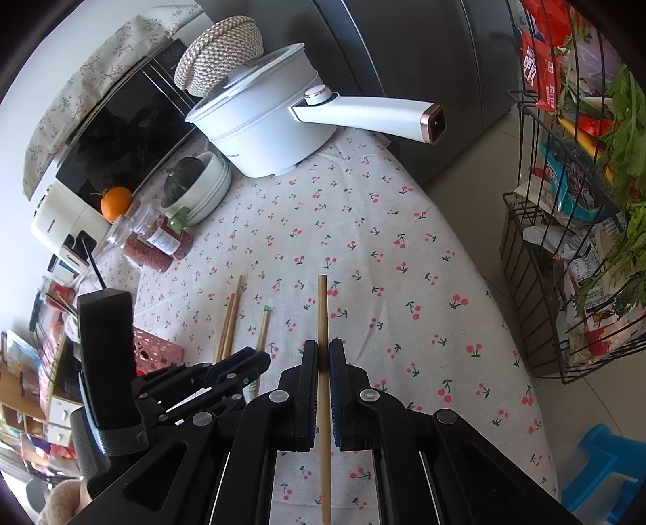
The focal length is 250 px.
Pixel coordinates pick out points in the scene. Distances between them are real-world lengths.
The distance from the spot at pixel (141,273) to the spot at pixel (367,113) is 59.2 cm.
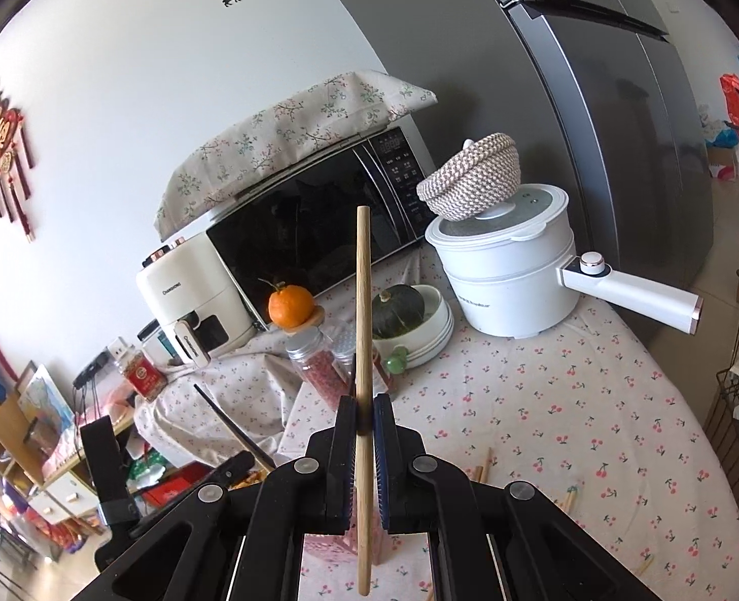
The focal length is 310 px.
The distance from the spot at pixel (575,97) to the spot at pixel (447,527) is 55.4 cm.
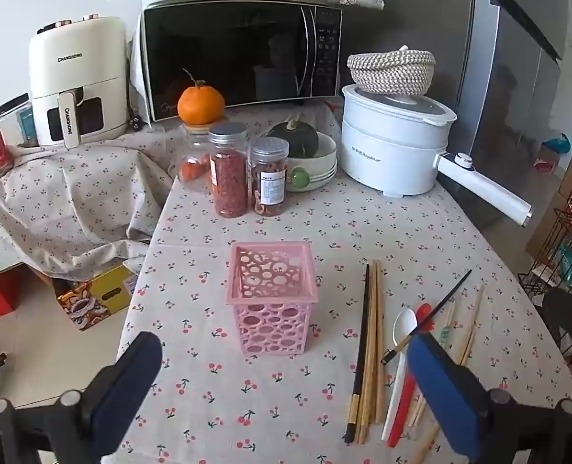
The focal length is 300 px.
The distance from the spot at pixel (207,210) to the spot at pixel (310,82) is 40.4 cm.
